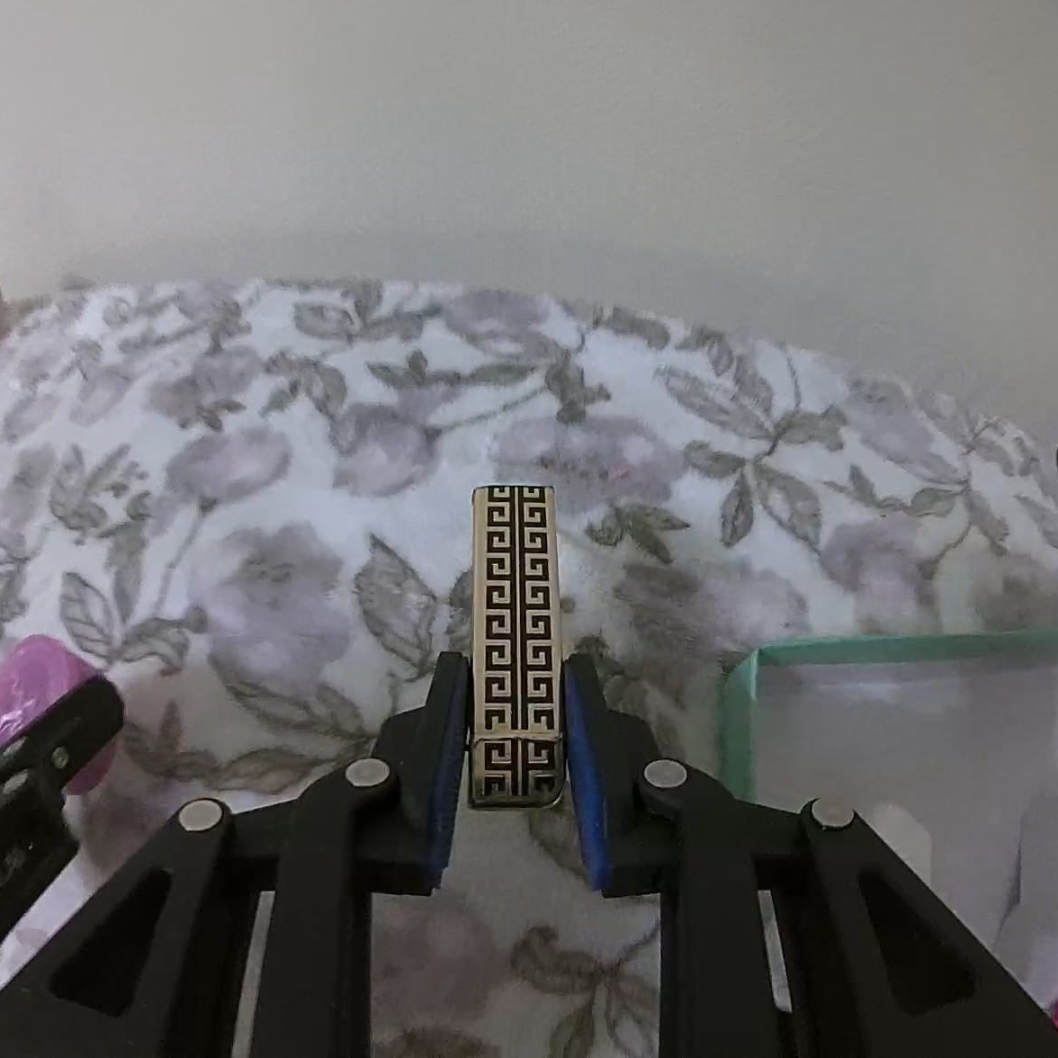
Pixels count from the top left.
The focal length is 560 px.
the mint-rimmed box camera range (centimetres) ... 13.6
the gold-and-black patterned bar - width (centimetres) ... 2.0
